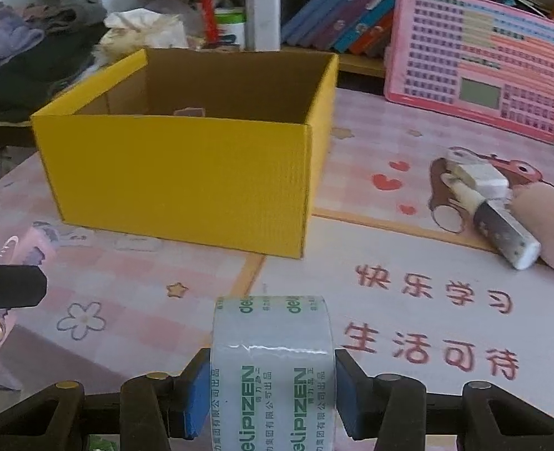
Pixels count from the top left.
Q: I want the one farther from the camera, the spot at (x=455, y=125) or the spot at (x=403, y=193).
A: spot at (x=455, y=125)
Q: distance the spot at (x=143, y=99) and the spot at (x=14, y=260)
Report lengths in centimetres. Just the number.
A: 37.7
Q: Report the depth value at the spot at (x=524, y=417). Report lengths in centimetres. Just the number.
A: 6.8
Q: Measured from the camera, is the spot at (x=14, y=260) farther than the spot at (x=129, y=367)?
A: no
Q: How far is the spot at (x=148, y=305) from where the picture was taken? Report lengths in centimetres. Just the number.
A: 29.7
